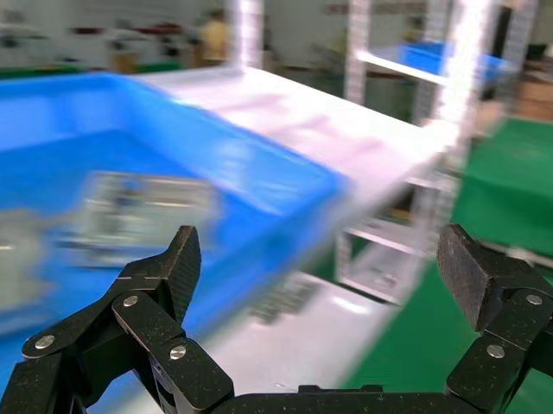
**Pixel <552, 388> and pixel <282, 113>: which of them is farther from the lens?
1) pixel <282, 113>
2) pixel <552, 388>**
1

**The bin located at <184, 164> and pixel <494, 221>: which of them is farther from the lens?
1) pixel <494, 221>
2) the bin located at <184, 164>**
1

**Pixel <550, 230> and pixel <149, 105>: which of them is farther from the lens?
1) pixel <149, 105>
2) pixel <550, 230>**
2

